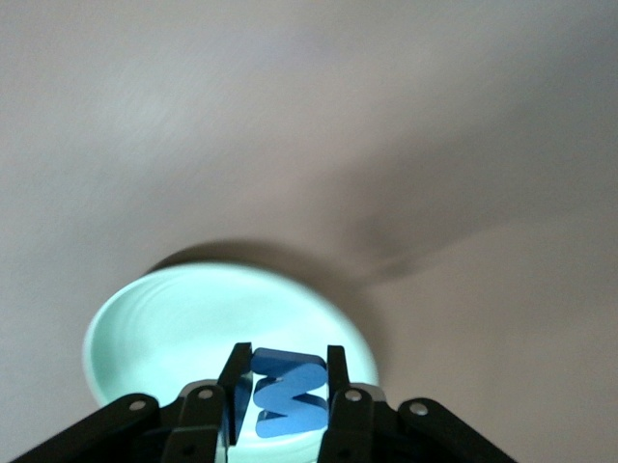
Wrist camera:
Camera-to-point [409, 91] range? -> 19.5 centimetres
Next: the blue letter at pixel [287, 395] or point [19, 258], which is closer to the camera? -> the blue letter at pixel [287, 395]
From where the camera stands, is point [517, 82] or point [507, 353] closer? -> point [517, 82]
